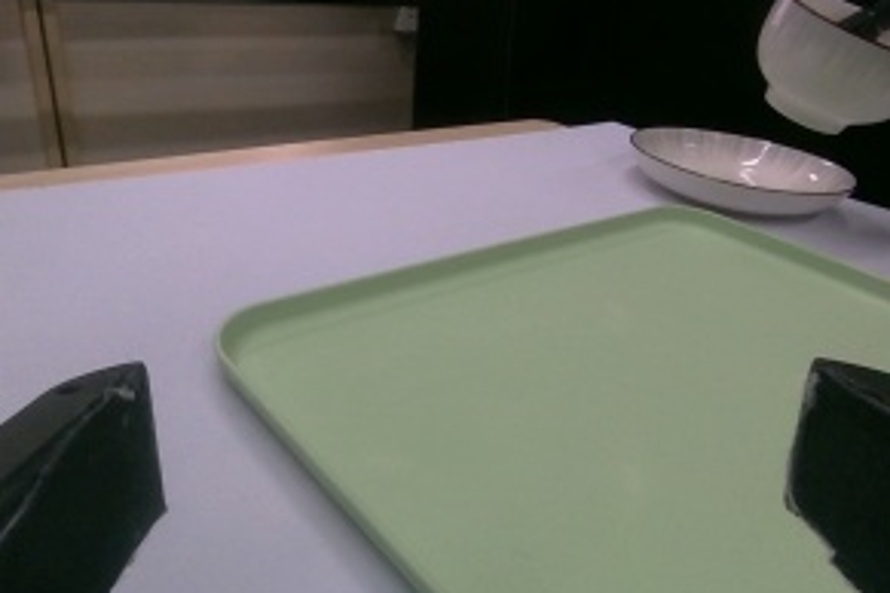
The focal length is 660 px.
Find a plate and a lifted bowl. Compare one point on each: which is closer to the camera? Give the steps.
Plate: at (744, 166), depth ≈ 60.0 cm
Lifted bowl: at (845, 62), depth ≈ 41.1 cm
Depths: 41.1 < 60.0
Closer: lifted bowl
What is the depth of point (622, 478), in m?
0.24
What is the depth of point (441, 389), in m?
0.27
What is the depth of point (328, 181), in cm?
48.0
